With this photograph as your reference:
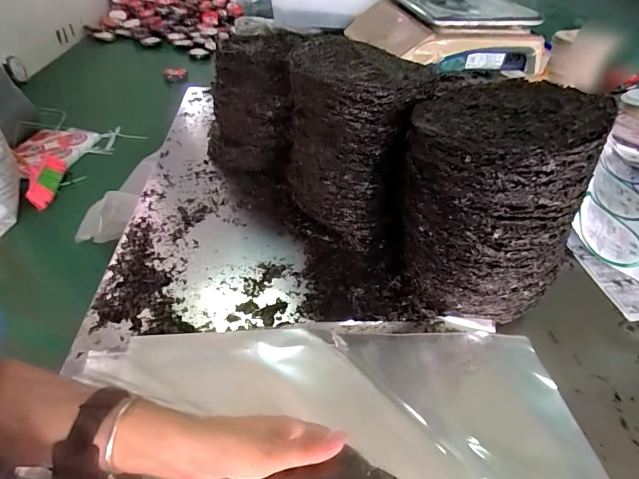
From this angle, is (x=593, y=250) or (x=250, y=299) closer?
(x=250, y=299)

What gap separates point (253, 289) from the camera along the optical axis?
22.60 inches

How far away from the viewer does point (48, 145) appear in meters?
2.016

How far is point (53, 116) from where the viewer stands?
7.522ft

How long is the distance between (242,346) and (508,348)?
0.331 metres

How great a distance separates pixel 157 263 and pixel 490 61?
0.723 meters

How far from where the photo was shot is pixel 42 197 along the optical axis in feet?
5.581

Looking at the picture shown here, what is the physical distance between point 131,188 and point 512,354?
4.482 ft

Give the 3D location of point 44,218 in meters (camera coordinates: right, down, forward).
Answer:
(-1.169, -0.089, 1.635)

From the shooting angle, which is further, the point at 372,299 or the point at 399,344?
the point at 372,299

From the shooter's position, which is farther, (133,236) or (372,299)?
(133,236)

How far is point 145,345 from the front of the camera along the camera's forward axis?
485 mm

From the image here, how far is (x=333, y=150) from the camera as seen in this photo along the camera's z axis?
554 mm

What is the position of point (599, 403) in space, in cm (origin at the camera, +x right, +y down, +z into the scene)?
(34.3, 20.0, 47.1)

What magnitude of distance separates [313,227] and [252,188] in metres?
0.166

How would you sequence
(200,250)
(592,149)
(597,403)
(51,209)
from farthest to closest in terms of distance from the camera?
1. (51,209)
2. (200,250)
3. (597,403)
4. (592,149)

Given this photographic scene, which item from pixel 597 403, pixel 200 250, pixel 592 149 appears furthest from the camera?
pixel 200 250

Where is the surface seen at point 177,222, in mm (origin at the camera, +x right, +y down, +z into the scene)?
(-247, -30, 672)

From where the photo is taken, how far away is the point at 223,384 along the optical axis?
0.464 m

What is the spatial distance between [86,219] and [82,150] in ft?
2.147

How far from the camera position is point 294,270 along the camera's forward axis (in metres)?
0.600

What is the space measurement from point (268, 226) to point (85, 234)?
4.011 ft

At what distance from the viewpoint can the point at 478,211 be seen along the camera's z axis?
0.410 m
